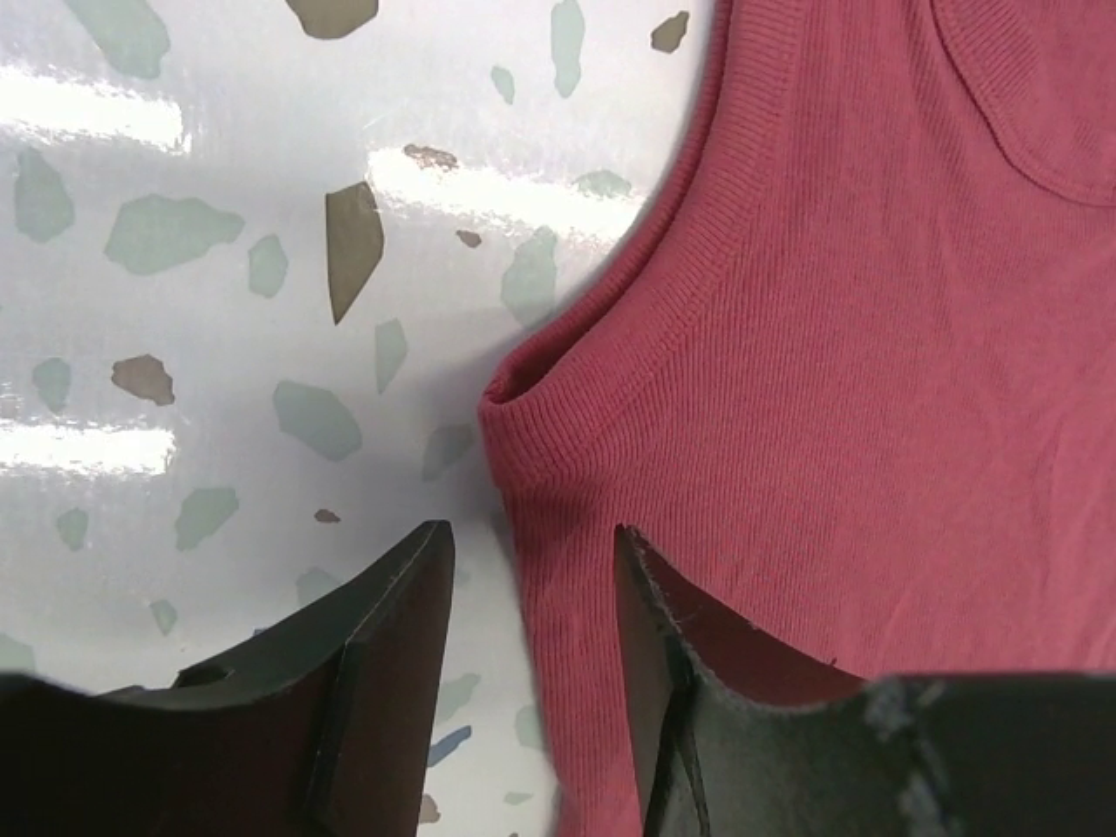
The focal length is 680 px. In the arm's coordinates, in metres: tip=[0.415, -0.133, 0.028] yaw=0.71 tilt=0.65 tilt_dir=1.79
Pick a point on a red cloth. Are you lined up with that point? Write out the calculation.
Red cloth: pixel (834, 375)
Going straight down, the gripper lands at: (515, 514)
Offset right in the picture ≈ 0.092 m
Offset up in the picture ≈ 0.027 m
Picture right, in the arm's axes = (cos(yaw), sin(yaw)) = (cos(0.71), sin(0.71)) = (0.758, 0.652)
Picture up, in the arm's axes = (-sin(yaw), cos(yaw)) = (-0.652, 0.758)
Move = offset right · picture right + offset up · picture up = 0.092 · (0.758, 0.652) + 0.027 · (-0.652, 0.758) = (0.052, 0.080) m
New position = tip + move = (0.415, -0.133) + (0.052, 0.080) = (0.467, -0.053) m
Length of the move = √(0.052² + 0.080²) = 0.095 m
Lined up (within 0.02 m)? 0.095 ≥ 0.02, so no
